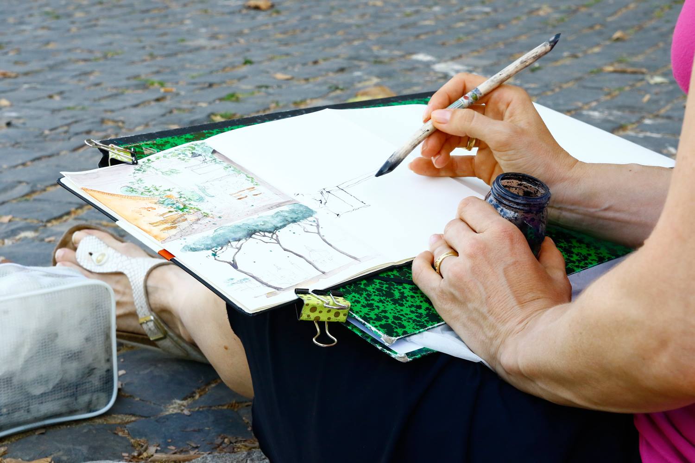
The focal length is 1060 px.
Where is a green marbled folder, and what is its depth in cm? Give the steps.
Location: (391, 284)
Opposite edges: (112, 139), (621, 255)
Apparent size = sqrt((621 - 112)^2 + (255 - 139)^2) = 522 px
Real size ≈ 38.6 cm
Distance = focal length * real size / apparent size = 1060 * 38.6 / 522 = 78.4 cm
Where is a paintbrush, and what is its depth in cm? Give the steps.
Location: (469, 101)
Opposite edges: (375, 176), (558, 34)
Apparent size = sqrt((558 - 375)^2 + (176 - 34)^2) = 232 px
Real size ≈ 19.8 cm
Distance = focal length * real size / apparent size = 1060 * 19.8 / 232 = 90.5 cm
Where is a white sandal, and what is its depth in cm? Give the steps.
Location: (137, 279)
Opposite edges: (69, 230), (204, 362)
Apparent size = sqrt((204 - 69)^2 + (362 - 230)^2) = 189 px
Real size ≈ 18.7 cm
Distance = focal length * real size / apparent size = 1060 * 18.7 / 189 = 104.9 cm
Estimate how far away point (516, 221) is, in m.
0.78
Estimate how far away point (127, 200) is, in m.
0.84
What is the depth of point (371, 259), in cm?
80.0
